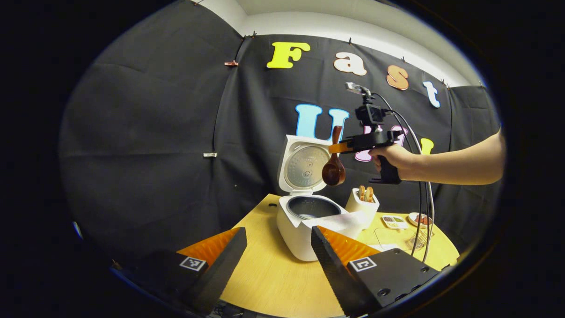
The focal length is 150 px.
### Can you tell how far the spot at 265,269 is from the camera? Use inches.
12.7 in

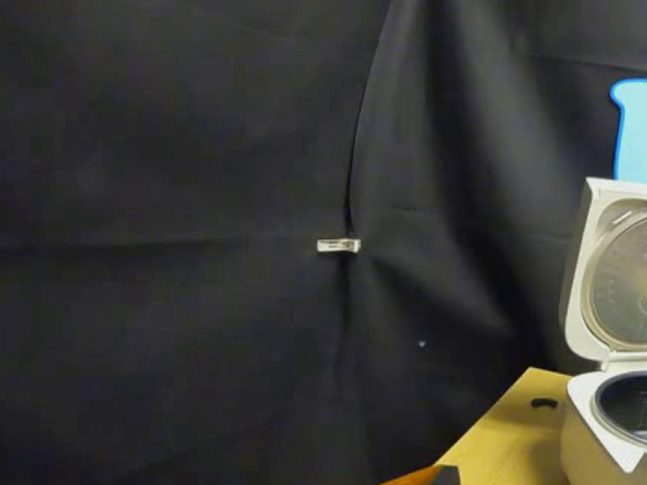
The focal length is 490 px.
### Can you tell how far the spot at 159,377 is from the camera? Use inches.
28.1 in

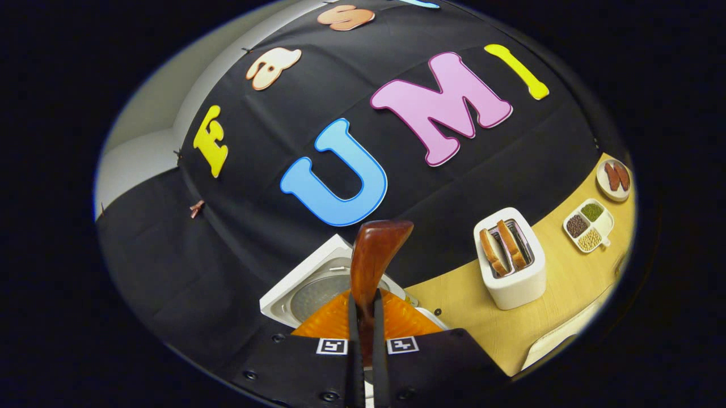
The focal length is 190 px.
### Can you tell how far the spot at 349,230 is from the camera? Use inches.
23.3 in

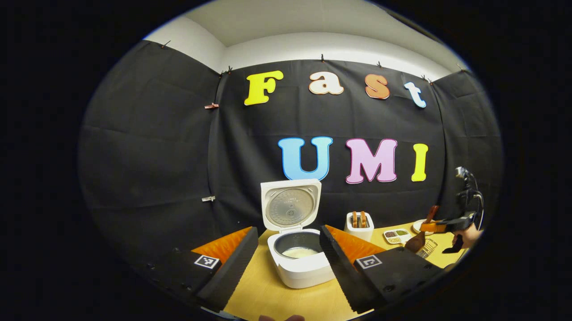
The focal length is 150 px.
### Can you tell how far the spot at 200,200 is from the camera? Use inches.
30.2 in

